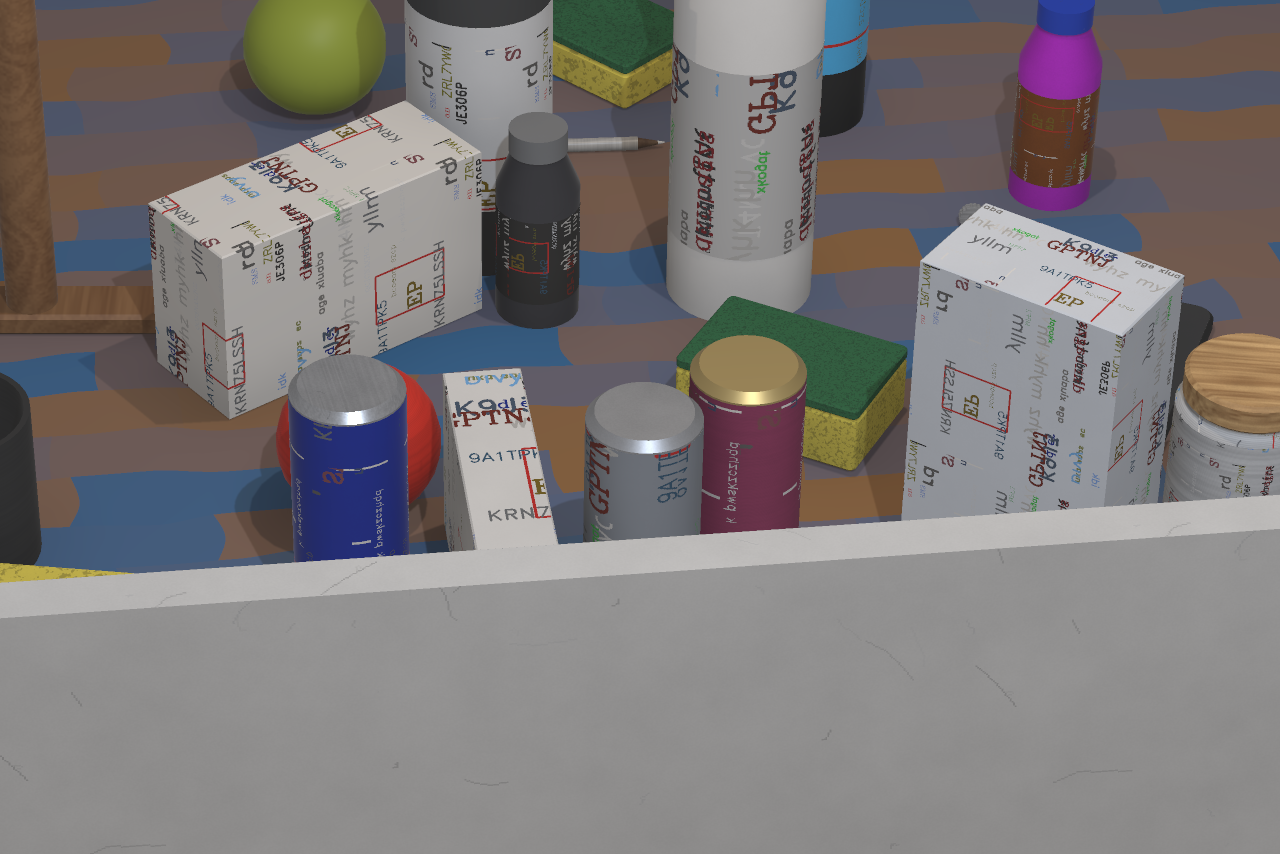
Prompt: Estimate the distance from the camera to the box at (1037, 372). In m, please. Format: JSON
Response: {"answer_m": 1.79}

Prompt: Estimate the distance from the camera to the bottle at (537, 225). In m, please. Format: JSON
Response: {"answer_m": 2.03}

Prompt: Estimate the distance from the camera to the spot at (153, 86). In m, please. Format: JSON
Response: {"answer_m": 2.26}

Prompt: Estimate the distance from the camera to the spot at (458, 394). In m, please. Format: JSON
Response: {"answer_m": 1.87}

